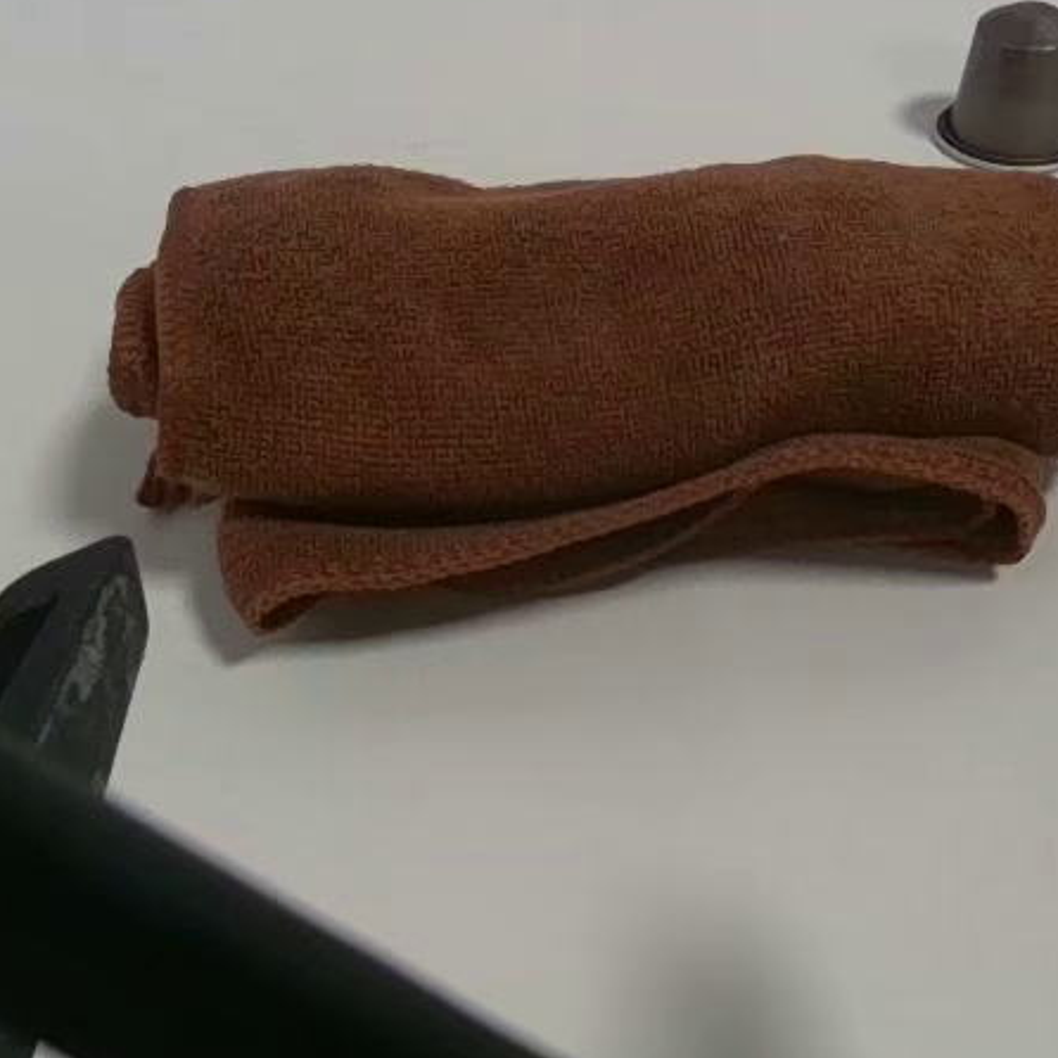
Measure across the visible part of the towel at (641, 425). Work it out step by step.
True size ≈ 6.3 cm
Opposite edges: (619, 178), (655, 565)
Size in the image = √((655 - 619)² + (565 - 178)²) = 389 px
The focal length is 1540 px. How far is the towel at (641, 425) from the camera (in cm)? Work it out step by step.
Depth = focal length · true size / size in the image = 1540 · 6.3 / 389 = 24.9 cm
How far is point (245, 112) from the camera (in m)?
0.373
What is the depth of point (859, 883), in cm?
20.8
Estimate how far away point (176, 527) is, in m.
0.264
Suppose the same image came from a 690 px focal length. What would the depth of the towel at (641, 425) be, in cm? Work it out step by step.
Depth = focal length · true size / size in the image = 690 · 6.3 / 389 = 11.2 cm
